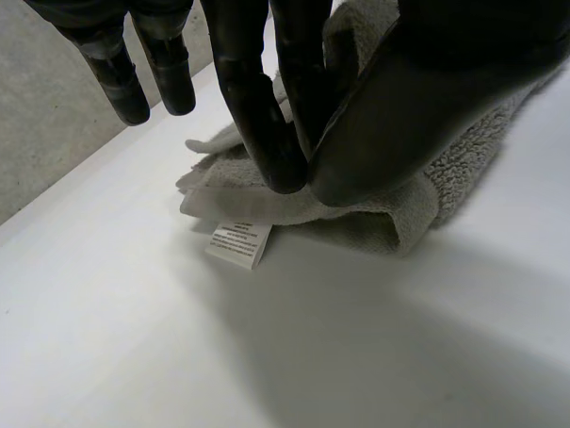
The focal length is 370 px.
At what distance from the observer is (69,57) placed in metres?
0.58

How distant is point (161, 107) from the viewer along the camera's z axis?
2.069ft

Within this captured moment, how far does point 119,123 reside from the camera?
2.116ft

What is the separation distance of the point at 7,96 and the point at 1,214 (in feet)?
0.58

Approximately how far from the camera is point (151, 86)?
2.173ft

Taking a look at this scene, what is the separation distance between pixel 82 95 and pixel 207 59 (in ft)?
0.77

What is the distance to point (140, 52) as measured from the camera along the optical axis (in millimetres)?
641

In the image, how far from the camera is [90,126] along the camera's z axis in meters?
0.62

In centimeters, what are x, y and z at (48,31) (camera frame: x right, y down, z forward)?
(-35.7, -27.6, 56.3)

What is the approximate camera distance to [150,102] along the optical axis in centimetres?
66.6

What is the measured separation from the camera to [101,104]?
0.62m

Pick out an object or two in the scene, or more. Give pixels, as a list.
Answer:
- white label (239,244)

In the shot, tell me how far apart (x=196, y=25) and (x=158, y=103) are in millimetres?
162

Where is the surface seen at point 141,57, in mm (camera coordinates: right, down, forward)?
(-248, -272, 644)

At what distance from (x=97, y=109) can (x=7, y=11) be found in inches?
6.50
